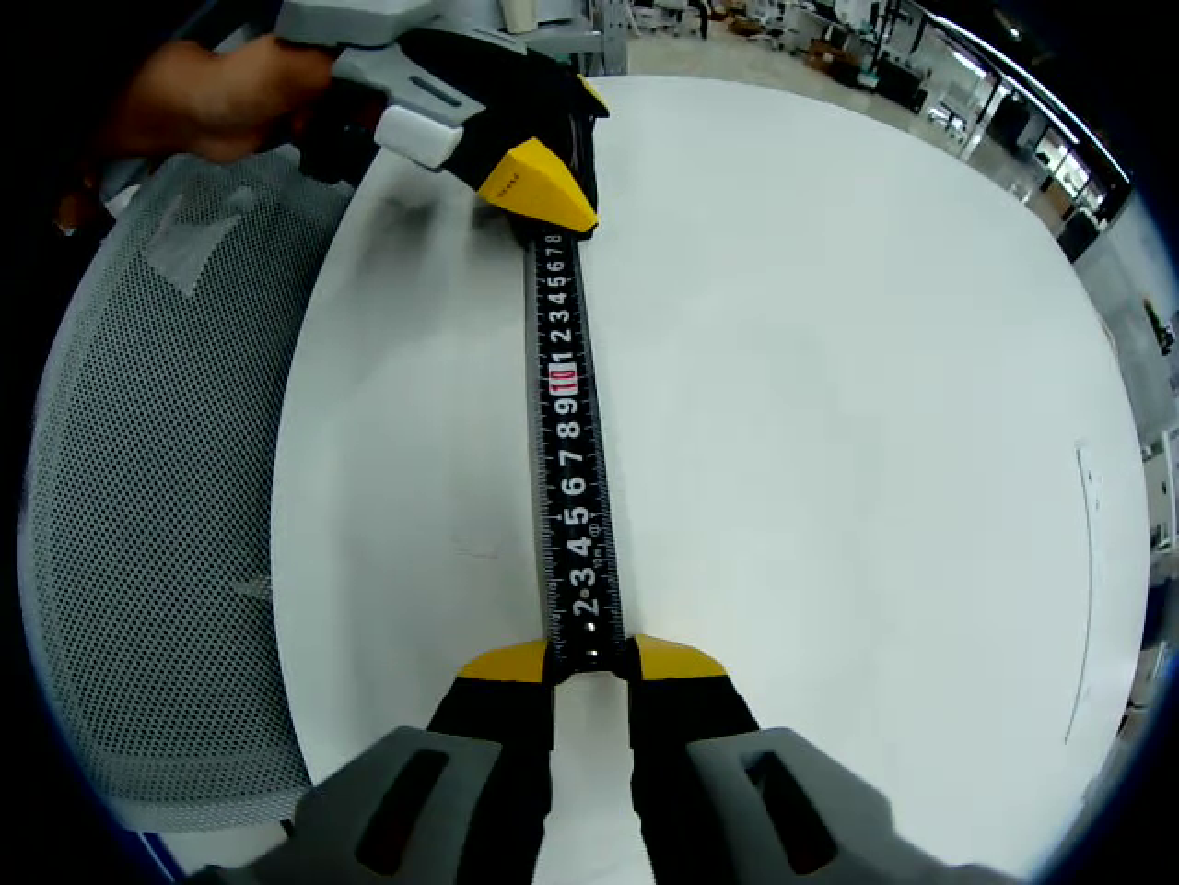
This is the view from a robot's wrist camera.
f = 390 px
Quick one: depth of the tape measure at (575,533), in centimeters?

It's 12.1 cm away.

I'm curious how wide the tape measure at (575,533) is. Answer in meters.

roughly 0.023 m

